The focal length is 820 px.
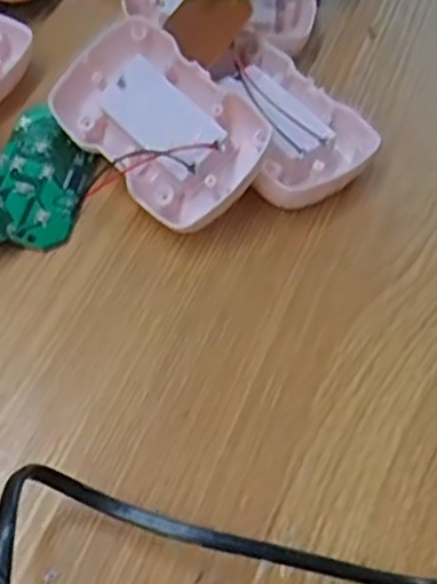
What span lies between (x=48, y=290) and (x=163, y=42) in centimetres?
11.1

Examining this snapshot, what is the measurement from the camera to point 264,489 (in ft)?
0.84

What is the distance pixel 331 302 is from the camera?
0.30 meters

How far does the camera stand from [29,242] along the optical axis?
0.998ft

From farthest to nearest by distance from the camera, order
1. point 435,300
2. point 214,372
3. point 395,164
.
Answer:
1. point 395,164
2. point 435,300
3. point 214,372

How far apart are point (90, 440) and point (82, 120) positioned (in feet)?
0.45

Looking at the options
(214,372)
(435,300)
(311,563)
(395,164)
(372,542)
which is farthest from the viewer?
(395,164)

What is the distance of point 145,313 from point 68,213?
5.4cm

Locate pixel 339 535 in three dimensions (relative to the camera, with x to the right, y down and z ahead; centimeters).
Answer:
(3.7, 7.5, 25.4)

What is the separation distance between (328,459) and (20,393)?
10.3cm

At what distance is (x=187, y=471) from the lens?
0.26 meters

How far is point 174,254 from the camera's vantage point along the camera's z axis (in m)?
0.31

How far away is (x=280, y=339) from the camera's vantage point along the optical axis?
0.29 meters

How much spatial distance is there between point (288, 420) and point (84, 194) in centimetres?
12.1

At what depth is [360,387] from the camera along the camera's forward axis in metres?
0.29

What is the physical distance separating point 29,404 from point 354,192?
0.16m

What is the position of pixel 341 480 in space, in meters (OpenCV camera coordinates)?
(0.039, 0.060, 0.264)

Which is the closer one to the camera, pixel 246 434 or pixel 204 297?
pixel 246 434

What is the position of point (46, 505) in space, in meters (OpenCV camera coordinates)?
(-0.052, 0.065, 0.243)

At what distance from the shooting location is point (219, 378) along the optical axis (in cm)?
27.9

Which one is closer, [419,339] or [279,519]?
[279,519]

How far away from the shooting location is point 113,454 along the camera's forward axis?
0.840 ft

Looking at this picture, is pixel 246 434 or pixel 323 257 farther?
pixel 323 257
